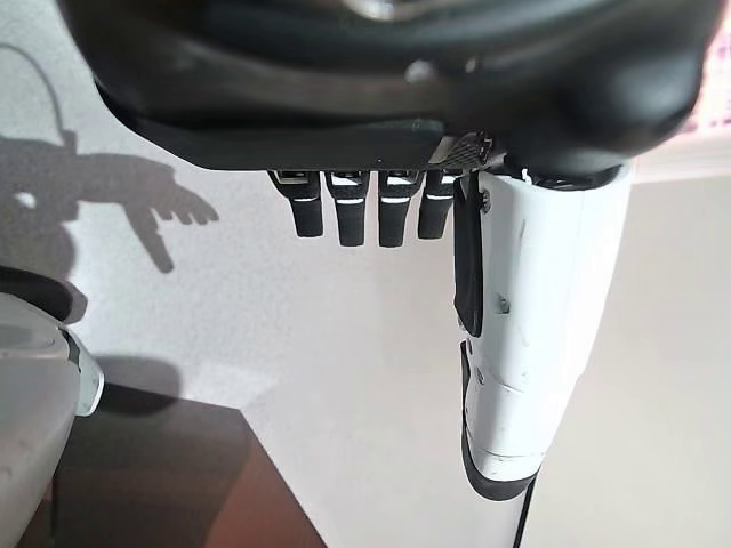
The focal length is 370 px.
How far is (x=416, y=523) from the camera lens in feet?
3.61

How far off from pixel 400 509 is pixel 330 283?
27.67 inches

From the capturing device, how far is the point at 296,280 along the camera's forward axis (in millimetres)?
738

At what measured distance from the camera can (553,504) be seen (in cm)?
141.5

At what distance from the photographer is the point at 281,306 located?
2.353 feet

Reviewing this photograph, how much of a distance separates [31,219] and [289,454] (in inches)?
23.28

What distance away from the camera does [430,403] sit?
1101 millimetres

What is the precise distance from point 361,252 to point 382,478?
1.961 ft

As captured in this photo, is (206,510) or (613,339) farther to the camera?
(613,339)

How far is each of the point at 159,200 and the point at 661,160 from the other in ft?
7.99

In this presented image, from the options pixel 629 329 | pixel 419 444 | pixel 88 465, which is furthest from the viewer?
pixel 629 329

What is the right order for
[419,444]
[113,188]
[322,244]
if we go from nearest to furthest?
[113,188]
[322,244]
[419,444]

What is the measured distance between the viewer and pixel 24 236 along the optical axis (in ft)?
1.48

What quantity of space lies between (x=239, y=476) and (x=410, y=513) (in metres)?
0.80

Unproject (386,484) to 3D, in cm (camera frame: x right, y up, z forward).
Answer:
(3.0, -57.5, 98.5)

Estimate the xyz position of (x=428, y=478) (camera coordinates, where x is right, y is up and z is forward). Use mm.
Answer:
(162, -640, 1126)

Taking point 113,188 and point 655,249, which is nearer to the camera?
point 113,188

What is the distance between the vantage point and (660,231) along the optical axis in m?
1.80

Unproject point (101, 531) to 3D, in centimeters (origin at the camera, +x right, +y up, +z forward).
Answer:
(-21.9, -21.1, 29.4)

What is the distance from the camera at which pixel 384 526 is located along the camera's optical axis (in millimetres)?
991

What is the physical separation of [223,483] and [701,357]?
5.870ft

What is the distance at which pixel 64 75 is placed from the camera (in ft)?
1.54

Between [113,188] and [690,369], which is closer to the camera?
[113,188]
